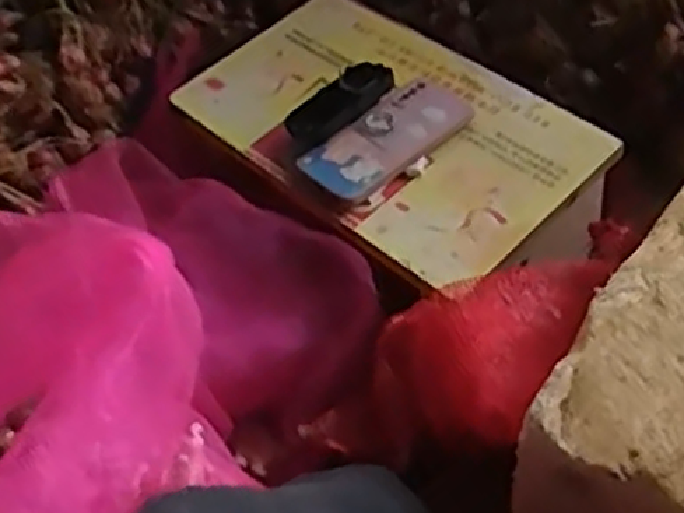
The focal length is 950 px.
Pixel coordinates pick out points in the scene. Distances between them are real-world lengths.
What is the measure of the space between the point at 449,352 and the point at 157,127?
47.1 cm

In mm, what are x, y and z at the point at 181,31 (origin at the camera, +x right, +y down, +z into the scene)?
(-173, -243, 1035)

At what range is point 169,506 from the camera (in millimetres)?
381

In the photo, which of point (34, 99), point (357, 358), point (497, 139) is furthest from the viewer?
point (34, 99)

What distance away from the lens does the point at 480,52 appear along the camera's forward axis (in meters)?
1.07

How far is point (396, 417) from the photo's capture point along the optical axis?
81.2 cm

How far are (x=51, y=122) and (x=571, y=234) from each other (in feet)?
1.76

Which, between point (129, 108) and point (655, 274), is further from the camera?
point (129, 108)

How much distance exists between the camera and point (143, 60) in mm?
1045

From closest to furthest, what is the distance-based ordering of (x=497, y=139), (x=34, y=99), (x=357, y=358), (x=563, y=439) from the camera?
(x=563, y=439) < (x=357, y=358) < (x=497, y=139) < (x=34, y=99)

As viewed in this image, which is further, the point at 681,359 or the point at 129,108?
the point at 129,108

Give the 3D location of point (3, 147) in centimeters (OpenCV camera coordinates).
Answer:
(-33.7, -10.9, 96.7)

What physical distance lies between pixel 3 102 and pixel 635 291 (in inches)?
25.90

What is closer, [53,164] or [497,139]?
[497,139]

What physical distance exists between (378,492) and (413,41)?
54.2 cm

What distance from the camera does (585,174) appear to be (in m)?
0.84

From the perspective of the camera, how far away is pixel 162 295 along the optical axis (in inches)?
15.86

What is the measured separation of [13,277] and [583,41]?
0.77 metres

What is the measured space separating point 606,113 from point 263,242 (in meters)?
0.45

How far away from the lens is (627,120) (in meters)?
1.05

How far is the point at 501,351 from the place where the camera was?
2.153 feet

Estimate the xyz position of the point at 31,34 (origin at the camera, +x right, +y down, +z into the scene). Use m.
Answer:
(-0.323, -0.232, 1.005)

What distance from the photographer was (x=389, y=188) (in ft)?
2.78
